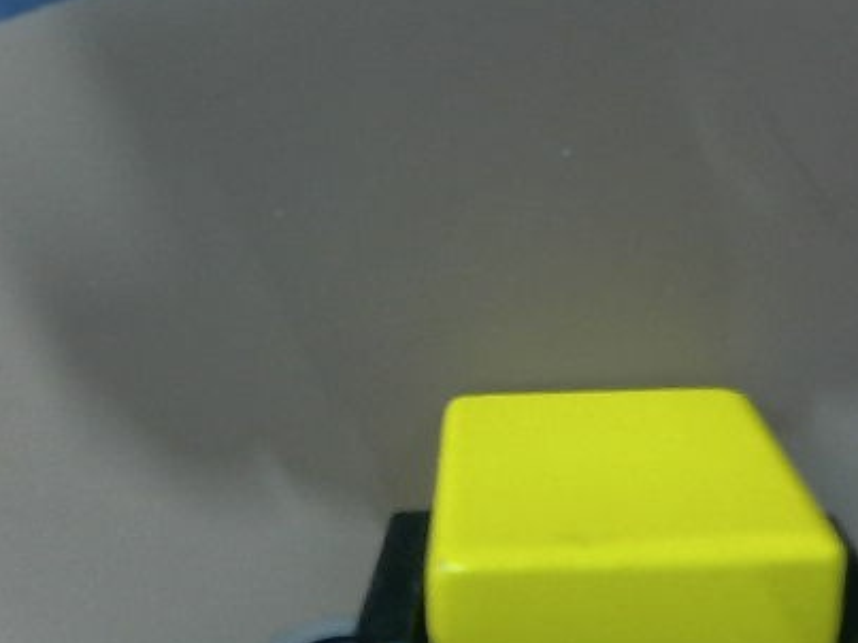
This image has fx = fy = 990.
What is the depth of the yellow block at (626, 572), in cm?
11.7
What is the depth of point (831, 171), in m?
0.154
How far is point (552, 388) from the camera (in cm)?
16.2
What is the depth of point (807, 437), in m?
0.165
